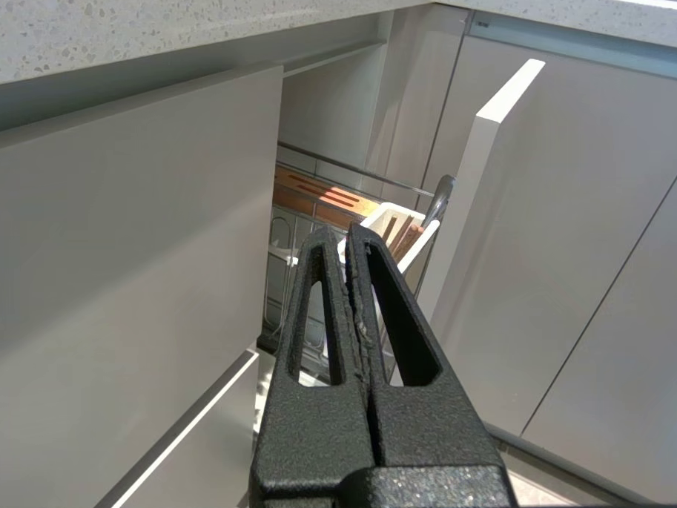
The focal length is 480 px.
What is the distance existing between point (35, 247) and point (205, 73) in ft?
0.588

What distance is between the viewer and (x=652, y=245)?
70.2cm

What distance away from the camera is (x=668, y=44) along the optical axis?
577 millimetres

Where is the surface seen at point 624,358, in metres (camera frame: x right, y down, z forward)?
(0.449, 0.165, 0.802)

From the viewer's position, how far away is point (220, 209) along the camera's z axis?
41.9 cm

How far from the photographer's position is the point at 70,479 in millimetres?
360

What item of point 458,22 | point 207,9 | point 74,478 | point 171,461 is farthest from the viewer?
point 458,22

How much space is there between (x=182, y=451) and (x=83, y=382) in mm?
205

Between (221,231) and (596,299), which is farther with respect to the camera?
(596,299)

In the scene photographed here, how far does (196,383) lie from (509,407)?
0.677 meters

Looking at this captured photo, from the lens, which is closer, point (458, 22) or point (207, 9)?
point (207, 9)

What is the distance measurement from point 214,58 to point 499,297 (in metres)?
0.638

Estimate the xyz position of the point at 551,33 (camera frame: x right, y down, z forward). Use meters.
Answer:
(0.266, -0.278, 0.634)

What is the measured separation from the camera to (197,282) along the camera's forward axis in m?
0.426

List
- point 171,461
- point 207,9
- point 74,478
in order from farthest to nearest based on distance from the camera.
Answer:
point 171,461
point 74,478
point 207,9

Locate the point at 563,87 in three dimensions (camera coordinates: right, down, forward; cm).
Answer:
(29.0, -21.8, 65.6)

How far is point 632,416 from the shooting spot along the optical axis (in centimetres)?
84.5

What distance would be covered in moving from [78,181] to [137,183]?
4.6cm

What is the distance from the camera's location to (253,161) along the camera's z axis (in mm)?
444

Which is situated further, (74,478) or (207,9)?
(74,478)

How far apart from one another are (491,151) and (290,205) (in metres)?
0.347

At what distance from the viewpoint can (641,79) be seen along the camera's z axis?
61.6cm

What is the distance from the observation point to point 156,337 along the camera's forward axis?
39.7cm
